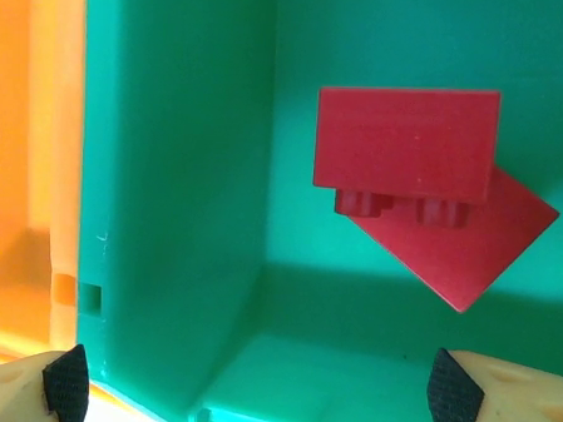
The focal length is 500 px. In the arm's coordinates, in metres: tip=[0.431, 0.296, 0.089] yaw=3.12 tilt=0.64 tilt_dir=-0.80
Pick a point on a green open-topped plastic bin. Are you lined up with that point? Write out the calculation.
Green open-topped plastic bin: pixel (243, 314)
Going straight down, the gripper lands at: (362, 295)
Gap right in the image ≈ -0.038 m
Gap up in the image ≈ -0.008 m
Image right, in the arm's axes = (cos(yaw), sin(yaw)) = (cos(3.12), sin(3.12)) = (-1.000, 0.022)
Image up, in the arm's axes = (-sin(yaw), cos(yaw)) = (-0.022, -1.000)
Move = gap right × image right + gap up × image up = -0.038 × (-1.000, 0.022) + (-0.008) × (-0.022, -1.000) = (0.038, 0.007) m
Goal = tip + move = (0.431, 0.296) + (0.038, 0.007) = (0.469, 0.303) m
Distance to move = √(0.038² + 0.007²) = 0.039 m
Lined up (within 0.02 m)? 0.039 ≥ 0.02, so no
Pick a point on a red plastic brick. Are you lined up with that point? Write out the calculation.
Red plastic brick: pixel (388, 140)
Going straight down, the gripper lands at: (362, 295)
Gap right in the image ≈ 0.019 m
Gap up in the image ≈ 0.045 m
Image right, in the arm's axes = (cos(yaw), sin(yaw)) = (cos(3.12), sin(3.12)) = (-1.000, 0.022)
Image up, in the arm's axes = (-sin(yaw), cos(yaw)) = (-0.022, -1.000)
Move = gap right × image right + gap up × image up = 0.019 × (-1.000, 0.022) + 0.045 × (-0.022, -1.000) = (-0.020, -0.045) m
Goal = tip + move = (0.431, 0.296) + (-0.020, -0.045) = (0.411, 0.251) m
Distance to move = √((-0.020)² + (-0.045)²) = 0.049 m
Lined up (within 0.02 m)? 0.049 ≥ 0.02, so no
